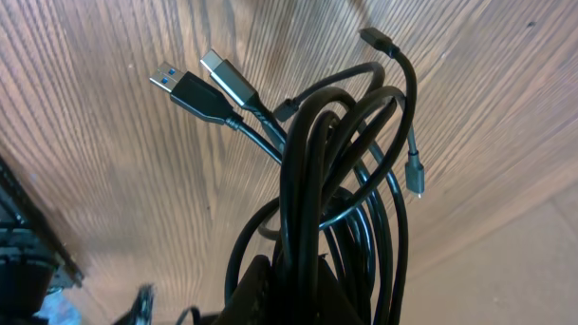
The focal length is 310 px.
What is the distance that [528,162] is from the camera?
0.403 meters

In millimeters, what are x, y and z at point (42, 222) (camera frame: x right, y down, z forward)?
(-303, 74, 381)

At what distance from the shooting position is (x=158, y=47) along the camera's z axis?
0.223 metres

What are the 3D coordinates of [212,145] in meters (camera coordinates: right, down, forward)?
(-0.077, -0.017, 0.311)

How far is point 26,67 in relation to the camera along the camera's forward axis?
0.735 feet

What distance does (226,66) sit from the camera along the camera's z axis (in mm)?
147

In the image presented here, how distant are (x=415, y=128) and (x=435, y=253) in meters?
0.454

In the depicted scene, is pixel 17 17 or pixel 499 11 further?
pixel 499 11

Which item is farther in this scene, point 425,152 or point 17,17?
point 425,152

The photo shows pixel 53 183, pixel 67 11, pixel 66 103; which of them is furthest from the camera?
pixel 53 183

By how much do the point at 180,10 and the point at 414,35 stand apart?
6.72 inches

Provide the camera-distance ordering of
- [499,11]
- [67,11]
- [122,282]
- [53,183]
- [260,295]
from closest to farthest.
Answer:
[260,295]
[67,11]
[499,11]
[53,183]
[122,282]

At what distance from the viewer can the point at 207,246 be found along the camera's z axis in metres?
0.501

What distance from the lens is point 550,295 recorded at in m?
0.497

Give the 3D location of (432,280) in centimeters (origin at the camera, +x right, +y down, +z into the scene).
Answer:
(35.0, 28.9, 74.1)

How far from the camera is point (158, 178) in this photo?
0.344 metres

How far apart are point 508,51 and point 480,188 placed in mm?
253

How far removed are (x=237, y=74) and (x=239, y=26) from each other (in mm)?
87

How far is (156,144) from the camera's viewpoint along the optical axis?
0.302 m

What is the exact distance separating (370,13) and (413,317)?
820 mm

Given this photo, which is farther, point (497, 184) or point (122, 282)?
point (122, 282)

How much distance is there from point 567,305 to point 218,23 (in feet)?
2.100

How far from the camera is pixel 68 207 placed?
0.371 meters
